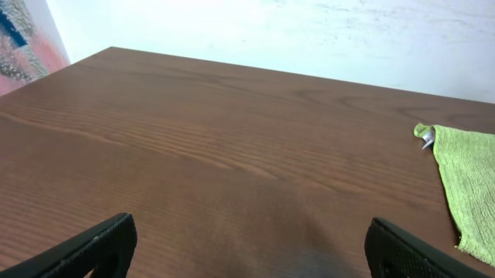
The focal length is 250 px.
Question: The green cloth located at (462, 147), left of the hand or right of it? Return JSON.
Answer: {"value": "right"}

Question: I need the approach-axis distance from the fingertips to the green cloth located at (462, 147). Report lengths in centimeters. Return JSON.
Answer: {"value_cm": 26.2}

